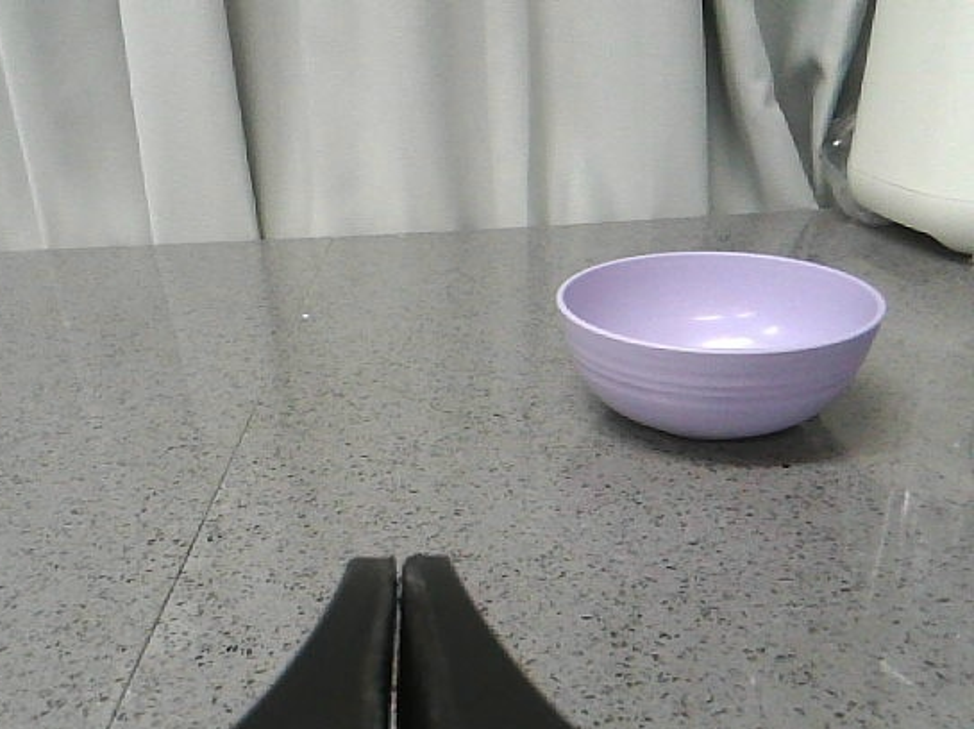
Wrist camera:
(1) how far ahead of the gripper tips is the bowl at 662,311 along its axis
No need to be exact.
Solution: About 13 inches, forward only.
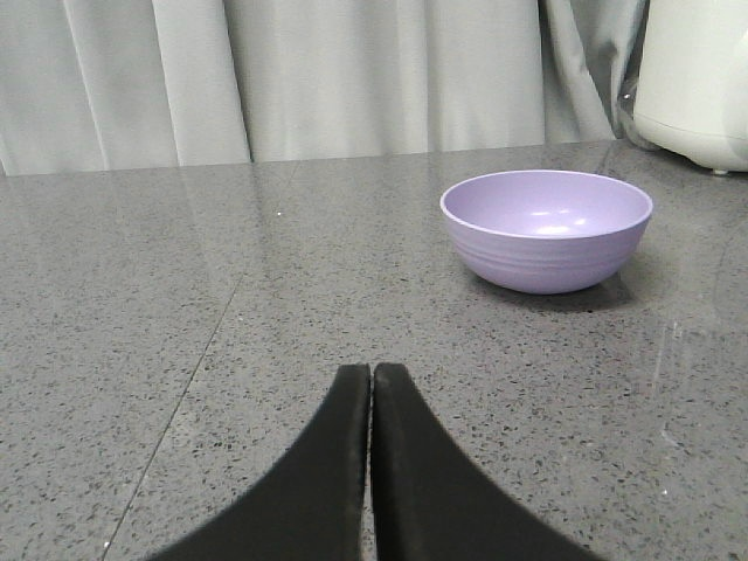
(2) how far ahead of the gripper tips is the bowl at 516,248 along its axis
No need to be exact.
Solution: About 9 inches, forward only.
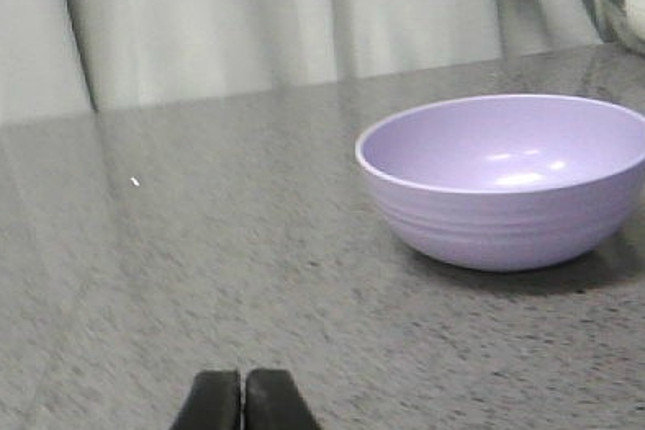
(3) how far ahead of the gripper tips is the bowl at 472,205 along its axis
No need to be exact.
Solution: About 9 inches, forward only.
